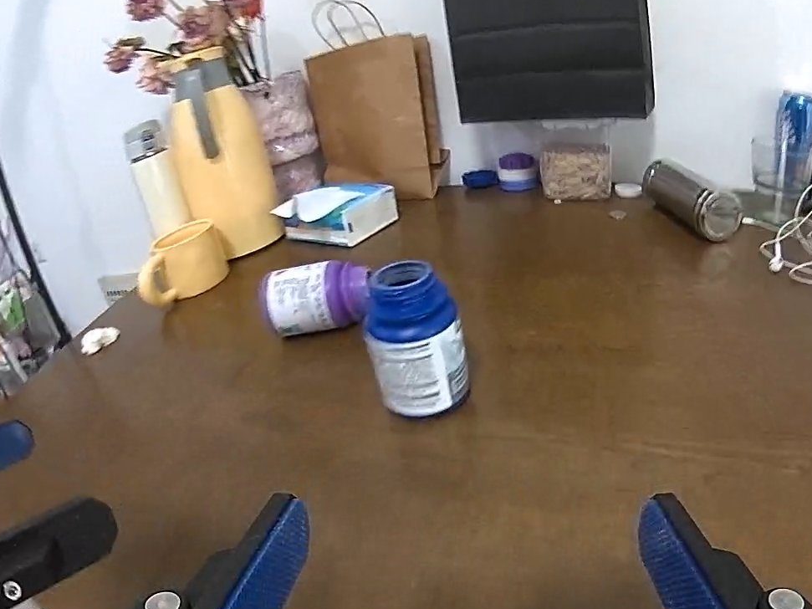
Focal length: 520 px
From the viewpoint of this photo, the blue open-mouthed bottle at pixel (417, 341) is 31.9 cm away.
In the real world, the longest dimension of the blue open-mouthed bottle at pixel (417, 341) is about 10.6 cm.
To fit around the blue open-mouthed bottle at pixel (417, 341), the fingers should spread 6.3 cm.
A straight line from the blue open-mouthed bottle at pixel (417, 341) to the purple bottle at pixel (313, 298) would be 15.9 cm long.
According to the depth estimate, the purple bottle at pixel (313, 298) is 43.0 cm from the camera.
